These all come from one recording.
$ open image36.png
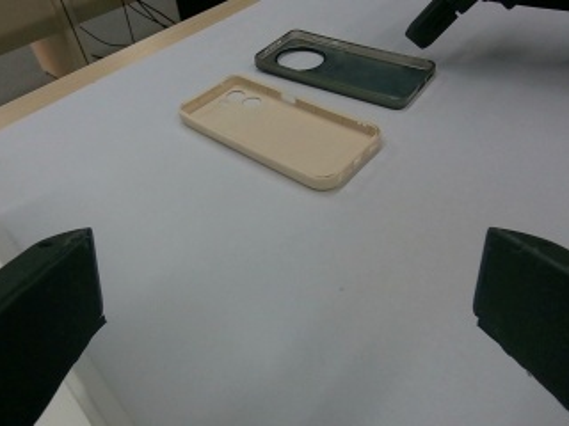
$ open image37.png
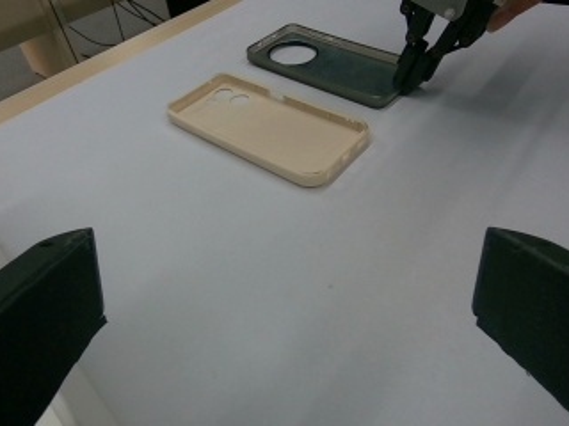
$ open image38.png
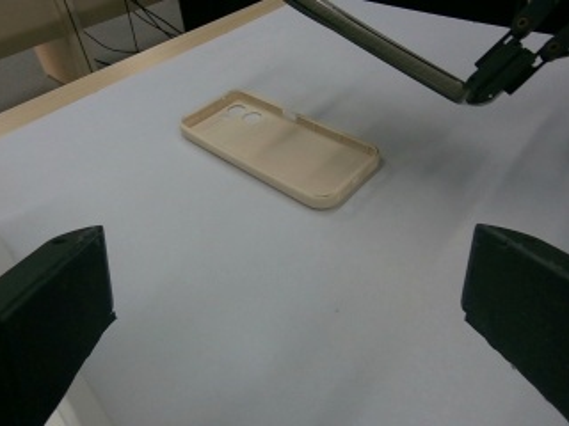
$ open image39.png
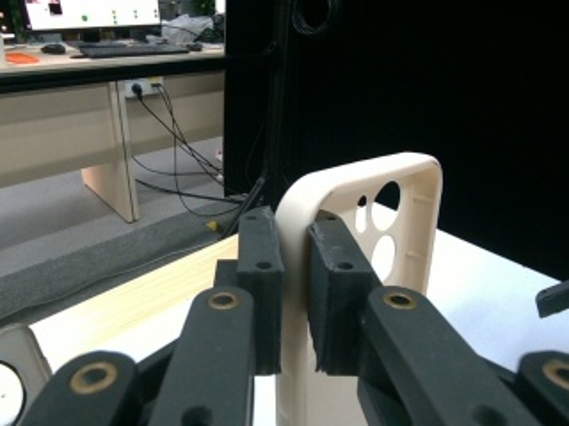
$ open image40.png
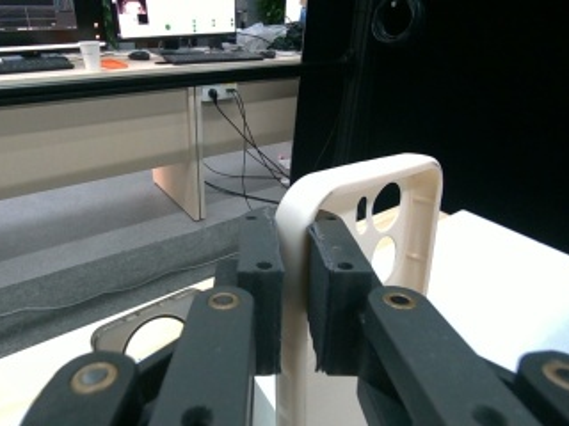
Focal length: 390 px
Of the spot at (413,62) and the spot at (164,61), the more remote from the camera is the spot at (164,61).
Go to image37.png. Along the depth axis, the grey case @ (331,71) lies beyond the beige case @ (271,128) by 54 millimetres.
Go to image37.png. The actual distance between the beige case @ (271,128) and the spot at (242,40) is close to 183 millimetres.
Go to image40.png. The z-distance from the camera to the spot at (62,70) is 1368 millimetres.
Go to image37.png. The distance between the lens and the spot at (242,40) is 448 millimetres.
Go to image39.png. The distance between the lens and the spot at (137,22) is 1801 millimetres.
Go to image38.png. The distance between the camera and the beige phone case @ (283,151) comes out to 327 millimetres.
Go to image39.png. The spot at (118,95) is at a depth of 1506 millimetres.
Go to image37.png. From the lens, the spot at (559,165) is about 285 millimetres away.
